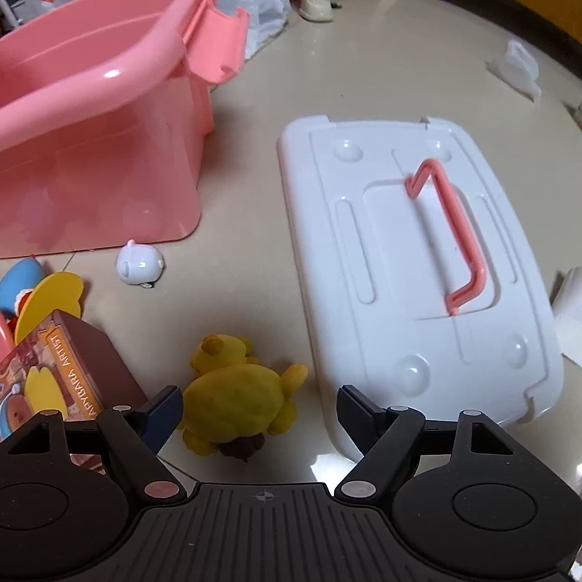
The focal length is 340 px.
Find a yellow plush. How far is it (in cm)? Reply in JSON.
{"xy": [235, 399], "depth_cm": 16.3}
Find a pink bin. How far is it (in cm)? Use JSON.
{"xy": [64, 142], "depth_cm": 11.9}
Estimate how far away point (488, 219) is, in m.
0.213
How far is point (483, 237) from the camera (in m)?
0.208
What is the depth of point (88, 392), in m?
0.148
